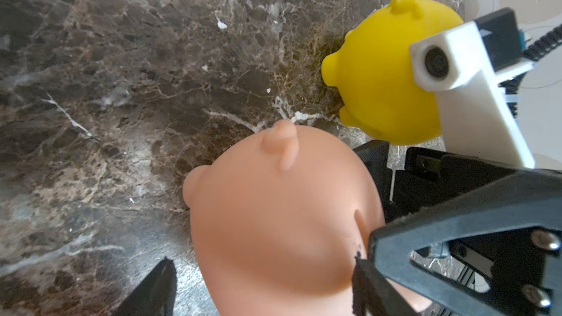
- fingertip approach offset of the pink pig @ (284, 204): 1.8 cm.
